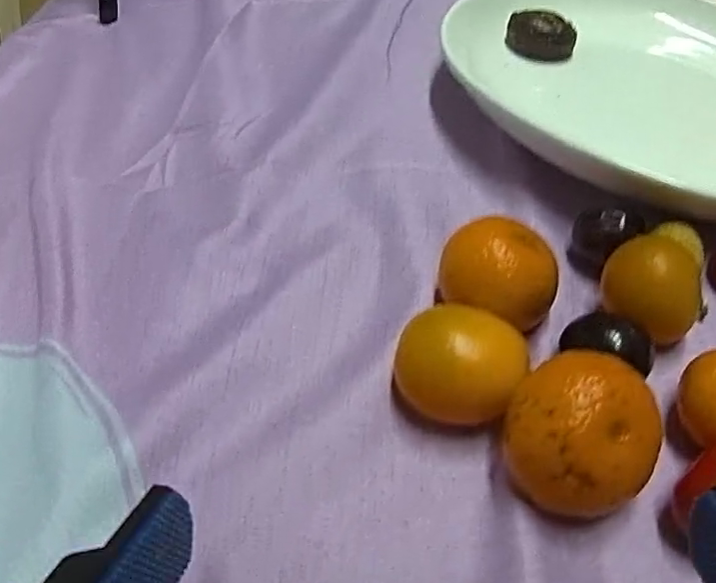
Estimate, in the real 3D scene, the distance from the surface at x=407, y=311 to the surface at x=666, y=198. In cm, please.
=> About 10.9 centimeters, straight-line.
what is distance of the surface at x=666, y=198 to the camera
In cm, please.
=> Around 21.2 centimeters.
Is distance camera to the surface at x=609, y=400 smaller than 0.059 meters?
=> no
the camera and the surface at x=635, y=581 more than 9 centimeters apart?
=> yes
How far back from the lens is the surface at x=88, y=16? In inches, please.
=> Around 18.6 inches.
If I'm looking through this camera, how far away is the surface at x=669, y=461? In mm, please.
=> It's 167 millimeters away.
